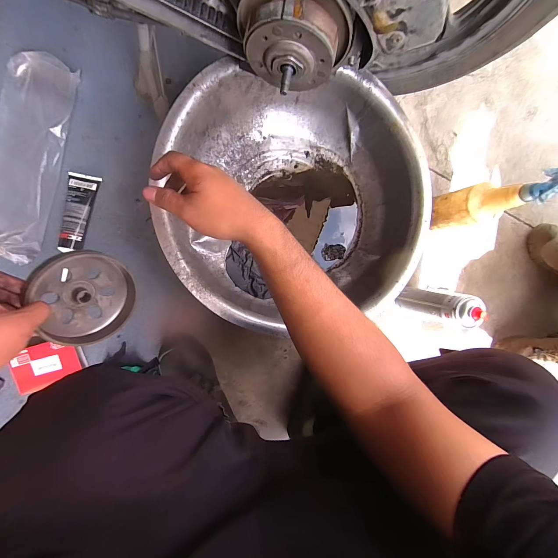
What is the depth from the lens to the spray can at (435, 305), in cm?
59.6
